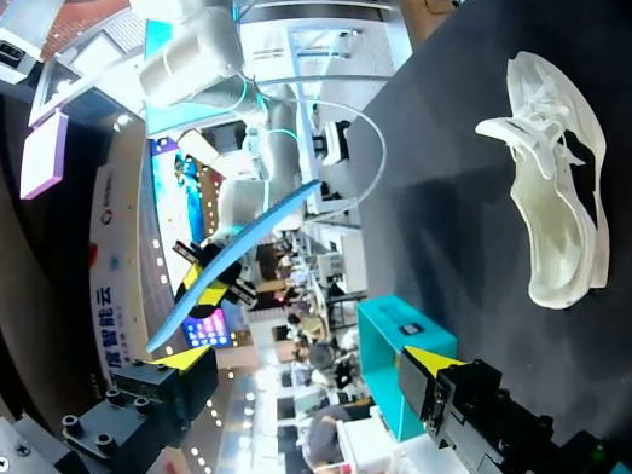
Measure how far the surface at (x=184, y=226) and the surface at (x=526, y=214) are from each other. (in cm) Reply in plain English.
Straight line: 727.9 cm.
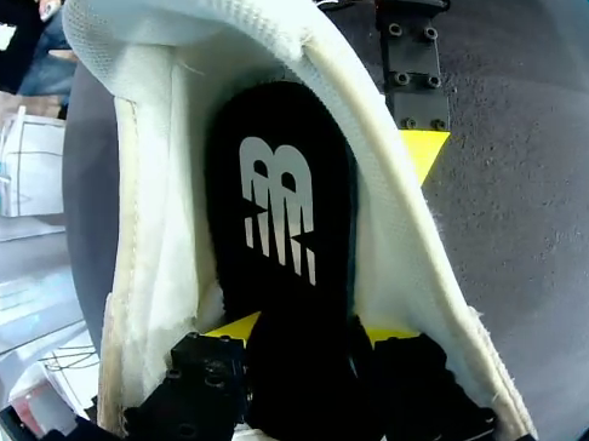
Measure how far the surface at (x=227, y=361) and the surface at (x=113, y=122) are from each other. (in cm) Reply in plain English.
Straight line: 22.7 cm.
